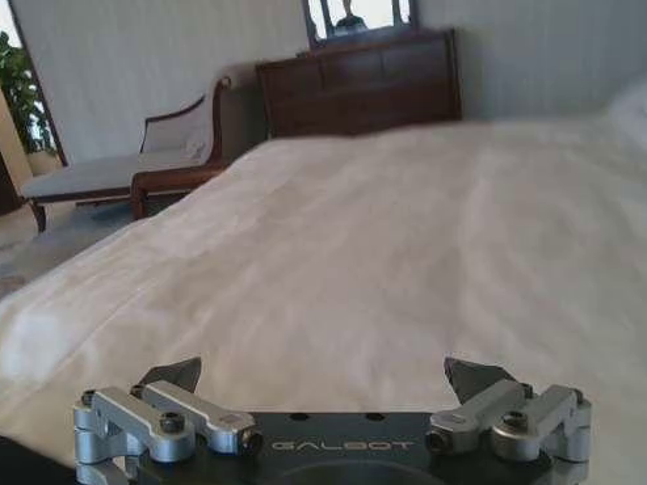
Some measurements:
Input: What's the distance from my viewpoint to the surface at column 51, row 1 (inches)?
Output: 149.9 inches
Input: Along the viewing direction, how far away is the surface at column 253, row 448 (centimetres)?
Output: 12.3 centimetres
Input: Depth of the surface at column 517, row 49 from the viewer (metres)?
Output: 3.132 metres
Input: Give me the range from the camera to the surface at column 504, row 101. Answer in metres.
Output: 3.255 metres
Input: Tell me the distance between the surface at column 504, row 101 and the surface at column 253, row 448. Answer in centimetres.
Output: 346.0 centimetres
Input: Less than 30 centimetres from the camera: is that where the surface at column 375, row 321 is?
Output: Nope
